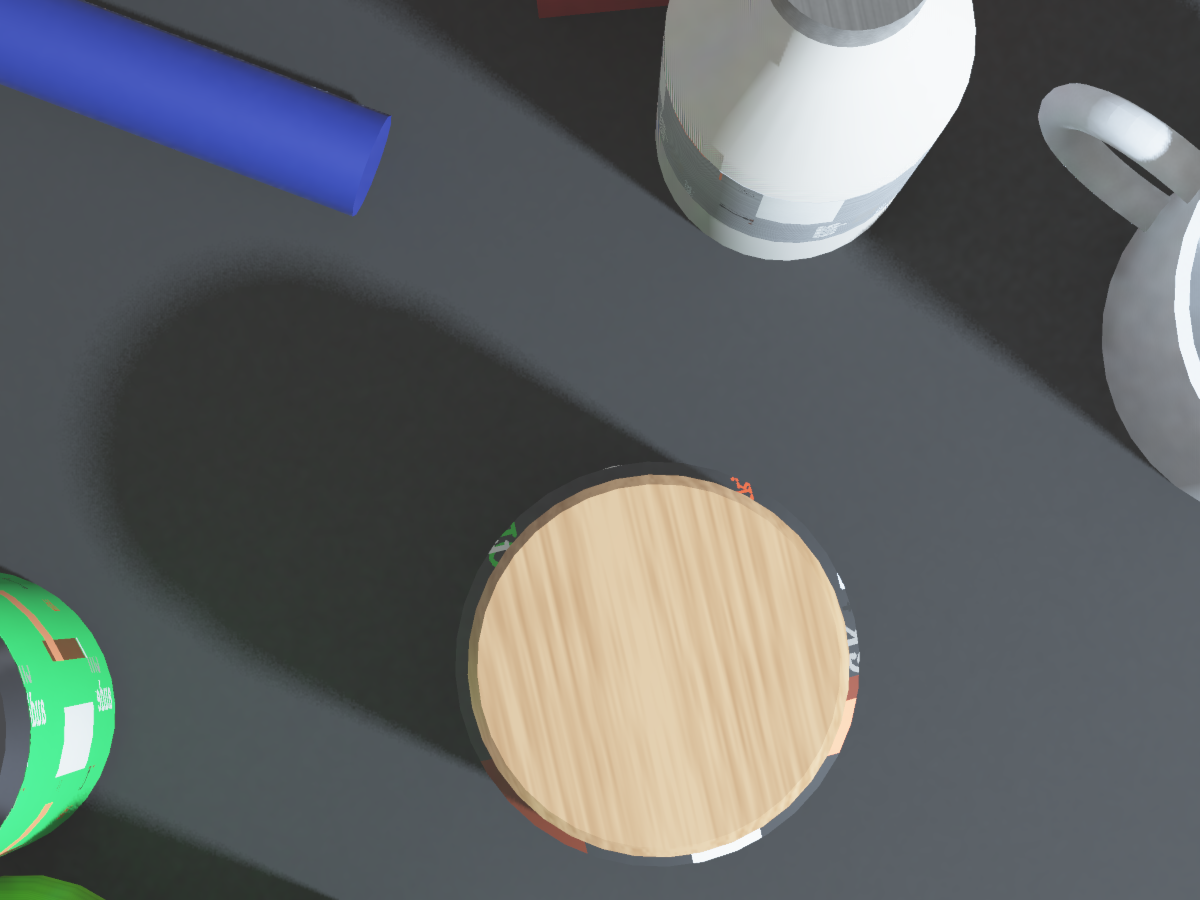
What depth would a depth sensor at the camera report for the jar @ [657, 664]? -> 67.0 cm.
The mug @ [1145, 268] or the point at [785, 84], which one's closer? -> The point at [785, 84].
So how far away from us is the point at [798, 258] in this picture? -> 78.2 cm.
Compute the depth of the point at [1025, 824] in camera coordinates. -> 77.8 cm.
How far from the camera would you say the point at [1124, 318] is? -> 74.9 cm.
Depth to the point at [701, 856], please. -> 68.7 cm.
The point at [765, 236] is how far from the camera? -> 73.7 cm.
